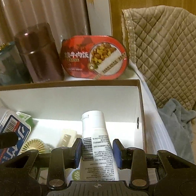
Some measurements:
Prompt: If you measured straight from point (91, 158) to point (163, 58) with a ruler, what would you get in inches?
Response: about 18.7 inches

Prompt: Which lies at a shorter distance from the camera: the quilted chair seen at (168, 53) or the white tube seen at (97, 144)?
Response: the white tube

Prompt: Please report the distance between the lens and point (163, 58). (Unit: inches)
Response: about 18.3 inches

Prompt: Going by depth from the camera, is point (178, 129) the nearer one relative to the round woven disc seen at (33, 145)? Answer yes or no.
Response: no

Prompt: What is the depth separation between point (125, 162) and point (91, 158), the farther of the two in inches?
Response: about 0.9 inches

